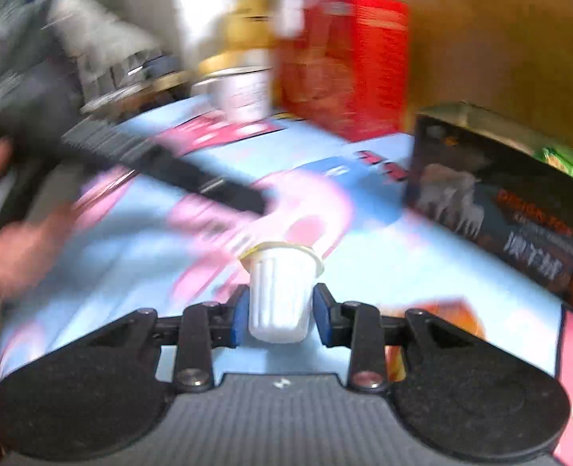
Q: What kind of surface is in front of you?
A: It is a table covered with a light blue cloth that has a pink pattern.
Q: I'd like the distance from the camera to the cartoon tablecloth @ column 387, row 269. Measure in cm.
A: About 18.5 centimeters from the camera.
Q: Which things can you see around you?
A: Small white object, dark open box, red box, white cup-like object, patterned cloth, black device at left
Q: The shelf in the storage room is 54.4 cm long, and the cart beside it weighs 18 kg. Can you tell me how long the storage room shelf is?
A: The storage room shelf is 54.4 cm long.
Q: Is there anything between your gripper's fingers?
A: Yes, a small white object with a pale yellowish top is between the black fingers.
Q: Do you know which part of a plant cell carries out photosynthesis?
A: The chloroplast
